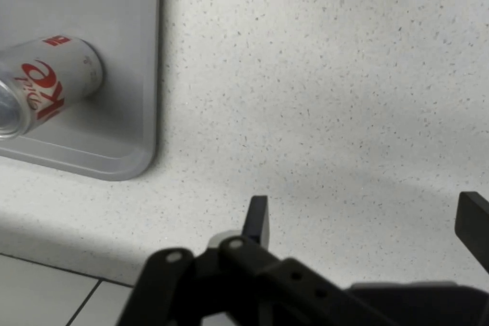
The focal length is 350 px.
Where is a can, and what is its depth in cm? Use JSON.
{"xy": [43, 73], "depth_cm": 25.9}
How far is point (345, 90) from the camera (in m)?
0.322
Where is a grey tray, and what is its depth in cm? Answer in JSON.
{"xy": [94, 142], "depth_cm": 37.1}
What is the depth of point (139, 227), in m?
0.432
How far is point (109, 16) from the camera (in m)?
0.305
